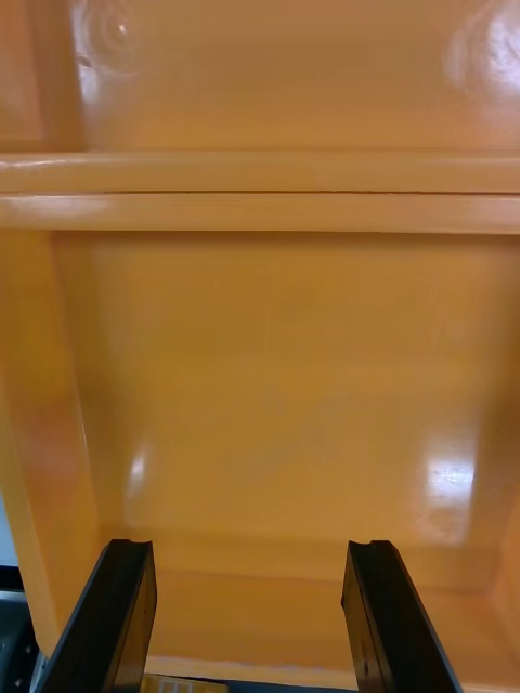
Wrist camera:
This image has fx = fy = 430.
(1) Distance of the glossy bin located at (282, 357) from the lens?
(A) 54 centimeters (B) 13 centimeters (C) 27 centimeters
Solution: C
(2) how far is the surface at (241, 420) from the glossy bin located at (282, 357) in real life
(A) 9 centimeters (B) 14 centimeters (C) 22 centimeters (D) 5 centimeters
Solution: D
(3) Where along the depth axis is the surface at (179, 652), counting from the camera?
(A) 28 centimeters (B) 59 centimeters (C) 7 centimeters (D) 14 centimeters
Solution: A
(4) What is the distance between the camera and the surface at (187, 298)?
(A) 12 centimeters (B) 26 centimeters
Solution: B
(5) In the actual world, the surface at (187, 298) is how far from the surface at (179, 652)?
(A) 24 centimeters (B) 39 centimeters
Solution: A
